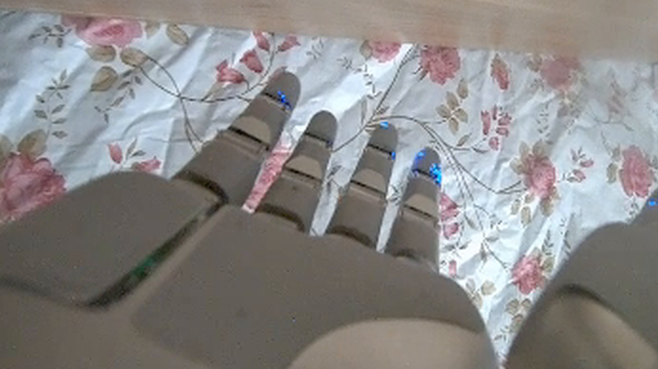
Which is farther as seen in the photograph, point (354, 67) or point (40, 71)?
point (354, 67)

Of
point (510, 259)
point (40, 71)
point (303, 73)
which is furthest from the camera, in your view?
point (510, 259)

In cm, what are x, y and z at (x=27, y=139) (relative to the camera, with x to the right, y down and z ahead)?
(-26.0, -4.0, 42.2)

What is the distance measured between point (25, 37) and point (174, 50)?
0.115 metres

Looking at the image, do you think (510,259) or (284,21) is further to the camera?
(510,259)

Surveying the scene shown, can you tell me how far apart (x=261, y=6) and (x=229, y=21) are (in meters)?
0.061

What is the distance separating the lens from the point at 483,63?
21.66 inches

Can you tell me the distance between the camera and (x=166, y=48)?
1.461 ft

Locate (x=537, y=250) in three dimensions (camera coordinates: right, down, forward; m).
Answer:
(0.294, 0.085, 0.569)

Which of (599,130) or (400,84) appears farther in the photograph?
(599,130)

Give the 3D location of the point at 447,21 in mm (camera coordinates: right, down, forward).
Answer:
(127, -160, 423)

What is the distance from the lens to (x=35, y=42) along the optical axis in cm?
41.2

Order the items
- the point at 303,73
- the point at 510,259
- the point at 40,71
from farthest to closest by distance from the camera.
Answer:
the point at 510,259, the point at 303,73, the point at 40,71

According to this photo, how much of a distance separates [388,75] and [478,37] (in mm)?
119

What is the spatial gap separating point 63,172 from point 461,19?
40.2cm

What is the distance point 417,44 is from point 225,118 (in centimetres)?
25.1

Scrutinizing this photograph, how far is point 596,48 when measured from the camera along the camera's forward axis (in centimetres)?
55.4

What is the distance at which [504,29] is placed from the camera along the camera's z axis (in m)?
0.452

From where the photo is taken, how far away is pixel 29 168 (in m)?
0.424

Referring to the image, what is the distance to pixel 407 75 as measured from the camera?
20.69 inches

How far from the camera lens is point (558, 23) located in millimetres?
427

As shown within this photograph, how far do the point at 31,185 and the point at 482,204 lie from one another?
1.570 feet

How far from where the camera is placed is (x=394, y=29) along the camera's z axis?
45.4 centimetres
